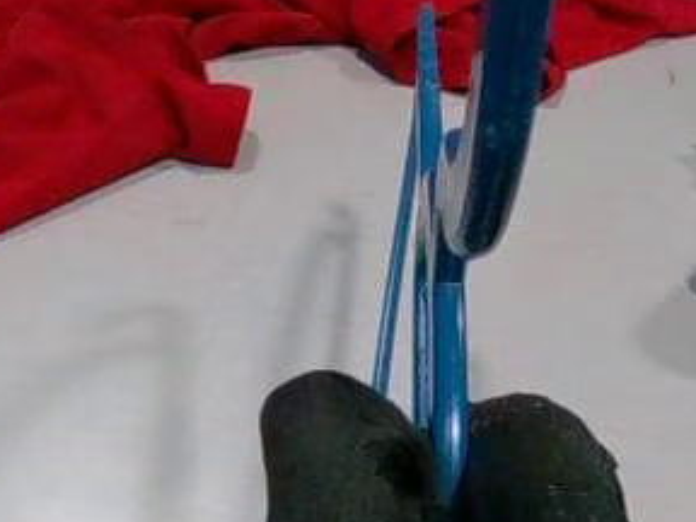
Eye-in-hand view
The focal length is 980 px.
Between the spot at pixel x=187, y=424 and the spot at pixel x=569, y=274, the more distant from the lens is the spot at pixel x=569, y=274.
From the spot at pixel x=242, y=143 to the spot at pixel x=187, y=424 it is 17.7cm.
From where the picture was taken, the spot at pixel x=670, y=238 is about 36.0cm away.
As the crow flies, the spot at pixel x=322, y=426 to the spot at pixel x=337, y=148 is 32.7cm.
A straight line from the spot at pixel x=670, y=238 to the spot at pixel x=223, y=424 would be 19.3cm long.
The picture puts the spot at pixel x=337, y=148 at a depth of 40.6cm.
